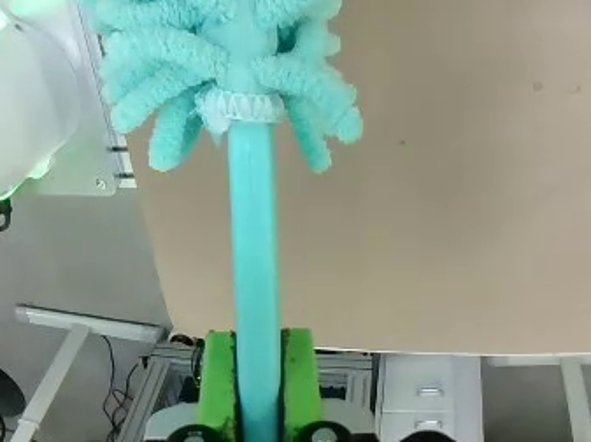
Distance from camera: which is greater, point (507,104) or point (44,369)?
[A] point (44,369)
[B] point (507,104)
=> A
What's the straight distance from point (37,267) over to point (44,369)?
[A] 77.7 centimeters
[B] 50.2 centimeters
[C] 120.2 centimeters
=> B
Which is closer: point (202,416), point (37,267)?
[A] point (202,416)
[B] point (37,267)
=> A
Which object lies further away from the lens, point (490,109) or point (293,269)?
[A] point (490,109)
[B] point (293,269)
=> B
